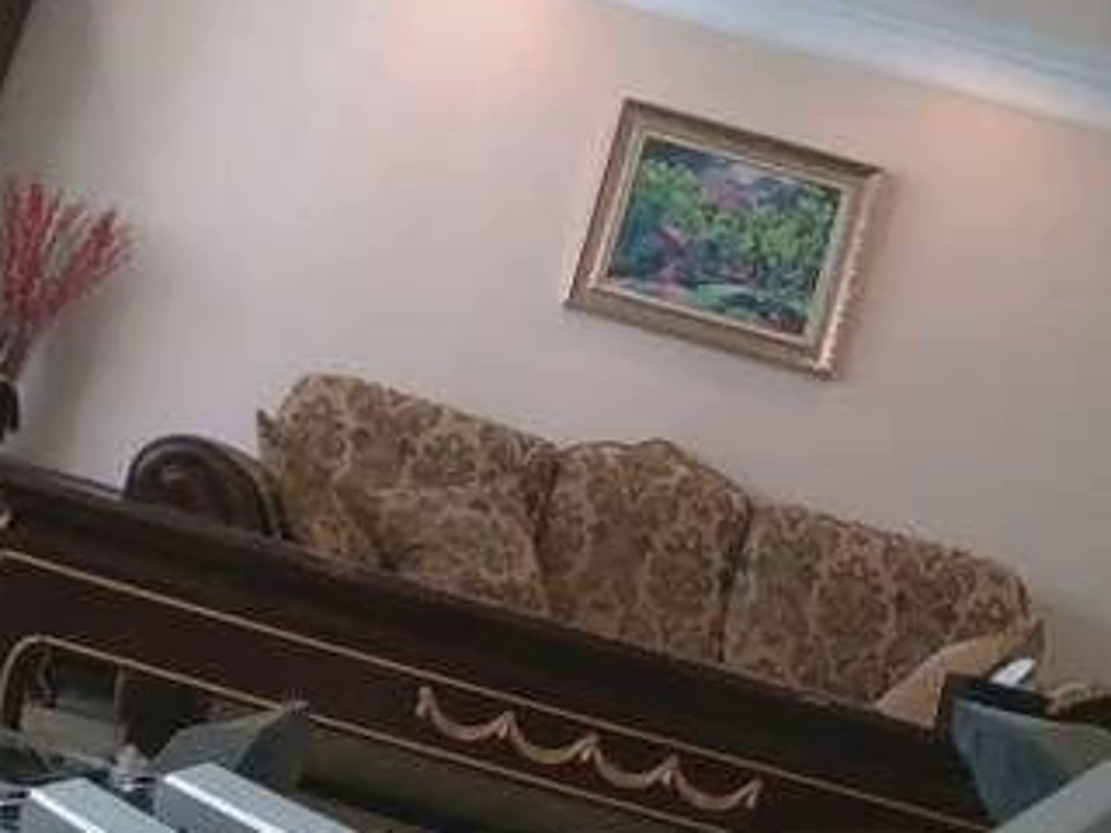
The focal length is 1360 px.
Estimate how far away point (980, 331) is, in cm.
390.1
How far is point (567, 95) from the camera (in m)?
4.00
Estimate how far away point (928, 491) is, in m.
3.84
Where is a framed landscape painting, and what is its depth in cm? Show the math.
Location: (730, 234)
Edge pixels: (598, 202), (856, 273)
Size in the image = sqrt((856 - 598)**2 + (273 - 202)**2) = 268 px
Real size ~ 77.1 cm
Depth = focal length * real size / size in the image = 1360 * 77.1 / 268 = 391.3 cm
